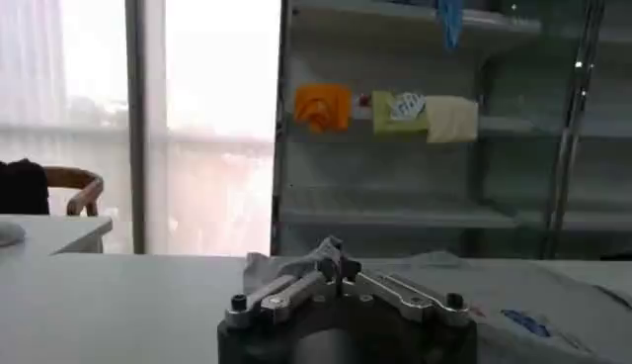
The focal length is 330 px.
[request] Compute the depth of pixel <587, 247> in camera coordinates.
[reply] Pixel <587, 247> sits about 167.6 cm away.
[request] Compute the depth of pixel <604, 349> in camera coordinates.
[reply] Pixel <604, 349> sits about 37.4 cm away.
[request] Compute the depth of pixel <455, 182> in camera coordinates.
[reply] Pixel <455, 182> sits about 156.8 cm away.
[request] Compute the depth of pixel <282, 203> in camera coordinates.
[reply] Pixel <282, 203> sits about 123.5 cm away.
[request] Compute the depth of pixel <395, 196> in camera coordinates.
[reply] Pixel <395, 196> sits about 144.8 cm away.
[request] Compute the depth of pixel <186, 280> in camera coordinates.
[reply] Pixel <186, 280> sits about 46.8 cm away.
